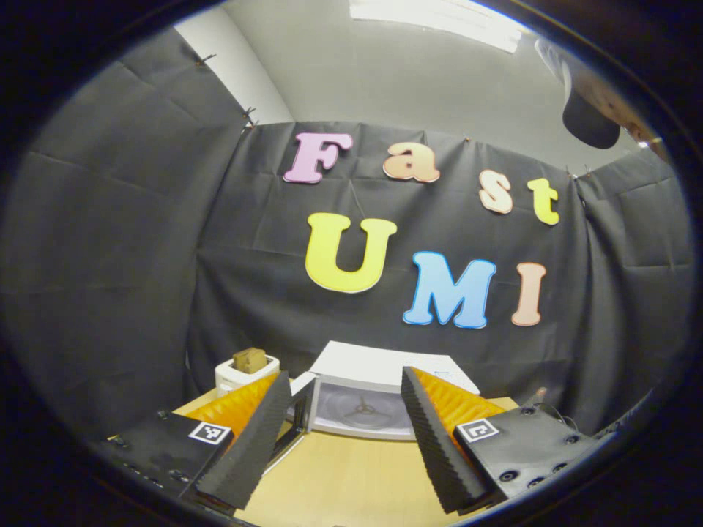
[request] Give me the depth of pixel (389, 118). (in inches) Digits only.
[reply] 85.6
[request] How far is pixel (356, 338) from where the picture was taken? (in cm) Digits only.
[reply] 85.5
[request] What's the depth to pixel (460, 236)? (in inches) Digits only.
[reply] 35.5
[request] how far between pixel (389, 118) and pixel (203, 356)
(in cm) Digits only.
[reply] 293.4
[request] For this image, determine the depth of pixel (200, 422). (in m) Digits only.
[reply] 0.061
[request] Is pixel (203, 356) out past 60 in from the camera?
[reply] no
